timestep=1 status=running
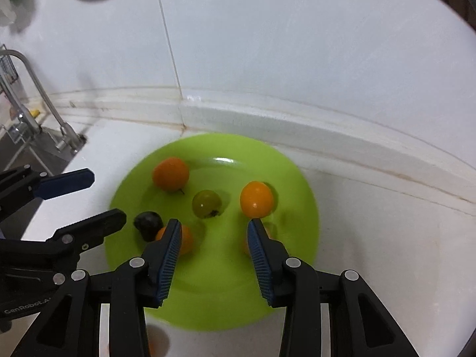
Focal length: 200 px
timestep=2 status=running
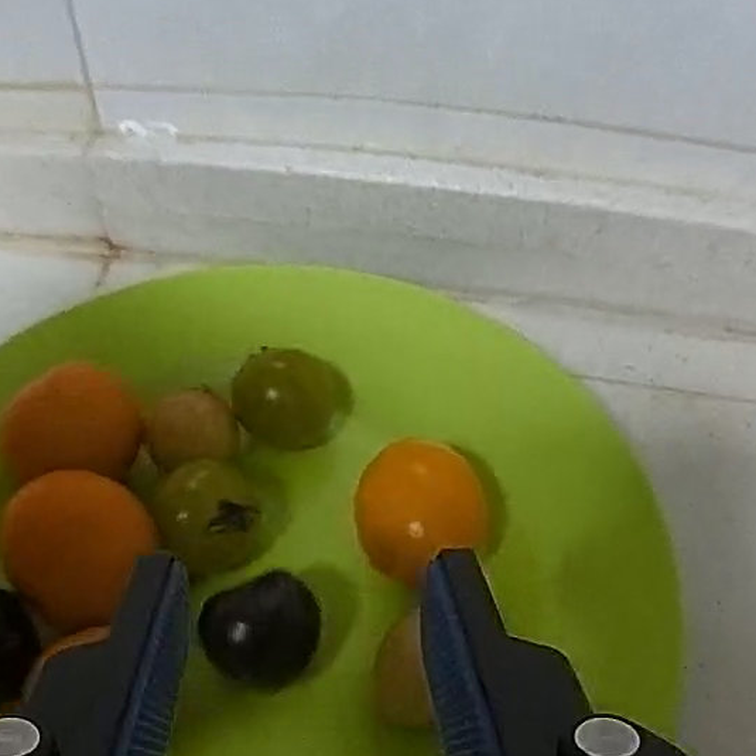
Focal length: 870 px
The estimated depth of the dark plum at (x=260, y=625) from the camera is 18.5 centimetres.
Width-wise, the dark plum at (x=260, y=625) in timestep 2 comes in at 2.8 centimetres.
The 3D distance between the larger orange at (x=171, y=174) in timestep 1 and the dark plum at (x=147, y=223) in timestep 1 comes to 5.5 centimetres.
